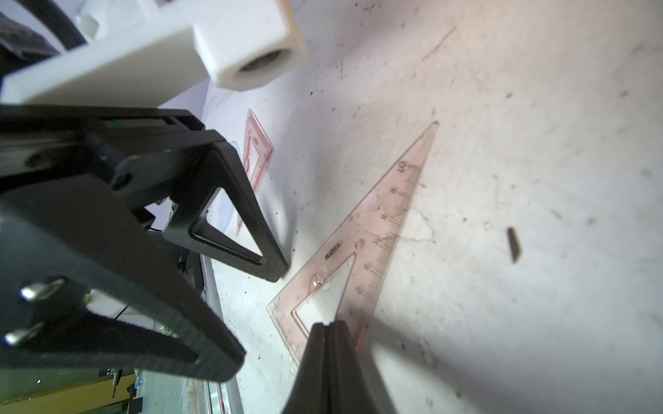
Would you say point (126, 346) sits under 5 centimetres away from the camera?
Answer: no
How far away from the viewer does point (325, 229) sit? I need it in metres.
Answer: 0.121 metres
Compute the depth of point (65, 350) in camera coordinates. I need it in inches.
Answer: 3.0 inches
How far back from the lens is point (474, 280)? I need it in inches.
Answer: 2.6 inches
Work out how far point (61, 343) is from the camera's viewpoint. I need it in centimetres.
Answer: 7.7 centimetres
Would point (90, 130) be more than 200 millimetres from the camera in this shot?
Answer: no
